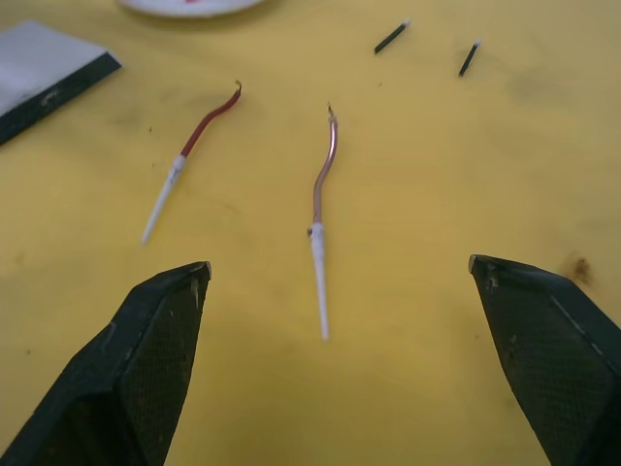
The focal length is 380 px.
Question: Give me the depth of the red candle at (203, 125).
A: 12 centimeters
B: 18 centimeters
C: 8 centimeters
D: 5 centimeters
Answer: B

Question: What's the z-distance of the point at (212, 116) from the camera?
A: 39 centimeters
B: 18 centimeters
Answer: B

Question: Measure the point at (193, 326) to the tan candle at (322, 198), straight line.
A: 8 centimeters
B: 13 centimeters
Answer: A

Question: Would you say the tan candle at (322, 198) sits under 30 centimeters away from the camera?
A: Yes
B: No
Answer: A

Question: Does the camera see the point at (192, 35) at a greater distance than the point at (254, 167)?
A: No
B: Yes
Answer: B

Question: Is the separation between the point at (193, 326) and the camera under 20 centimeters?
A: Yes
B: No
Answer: A

